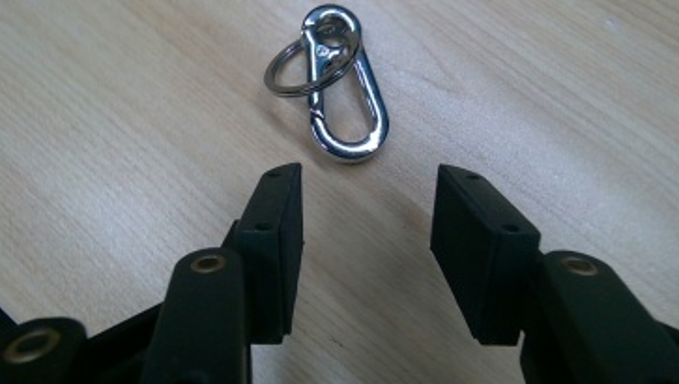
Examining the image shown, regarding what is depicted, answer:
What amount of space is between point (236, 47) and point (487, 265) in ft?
0.328

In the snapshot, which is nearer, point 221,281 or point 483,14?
point 221,281

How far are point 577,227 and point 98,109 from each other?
147 millimetres

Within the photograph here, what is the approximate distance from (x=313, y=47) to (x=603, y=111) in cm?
8.9

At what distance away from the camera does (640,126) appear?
0.120 meters

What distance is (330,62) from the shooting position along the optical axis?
12.3cm

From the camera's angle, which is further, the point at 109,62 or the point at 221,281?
the point at 109,62

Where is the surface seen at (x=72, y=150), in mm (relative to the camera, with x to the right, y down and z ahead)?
(-82, -13, 123)

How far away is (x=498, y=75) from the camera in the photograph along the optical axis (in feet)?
0.406

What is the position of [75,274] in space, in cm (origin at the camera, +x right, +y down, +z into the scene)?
(-7.6, 2.4, 11.6)

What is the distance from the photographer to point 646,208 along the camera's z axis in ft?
0.379

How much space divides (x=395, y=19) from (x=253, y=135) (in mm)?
58

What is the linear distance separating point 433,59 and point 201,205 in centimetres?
8.3

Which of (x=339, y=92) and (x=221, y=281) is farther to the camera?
(x=339, y=92)

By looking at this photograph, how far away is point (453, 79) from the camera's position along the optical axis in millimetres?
124

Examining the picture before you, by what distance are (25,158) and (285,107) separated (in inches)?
3.21

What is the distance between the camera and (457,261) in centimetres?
8.4

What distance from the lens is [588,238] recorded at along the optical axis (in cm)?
11.5

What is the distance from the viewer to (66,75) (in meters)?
0.128

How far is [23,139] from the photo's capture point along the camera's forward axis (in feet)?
0.408

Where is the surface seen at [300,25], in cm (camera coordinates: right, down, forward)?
(-1.3, -5.3, 12.9)
